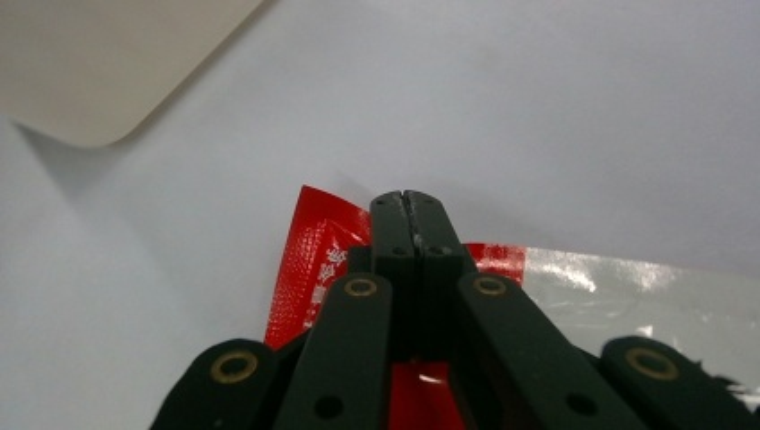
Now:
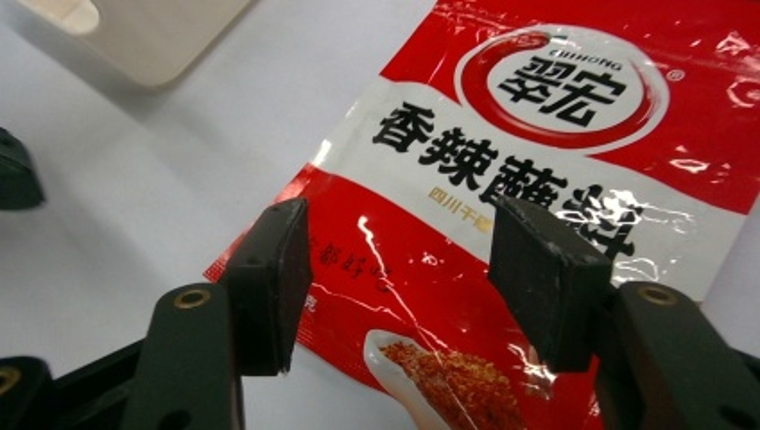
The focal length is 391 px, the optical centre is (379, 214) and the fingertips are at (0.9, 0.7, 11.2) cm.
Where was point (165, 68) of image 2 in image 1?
[116, 124]
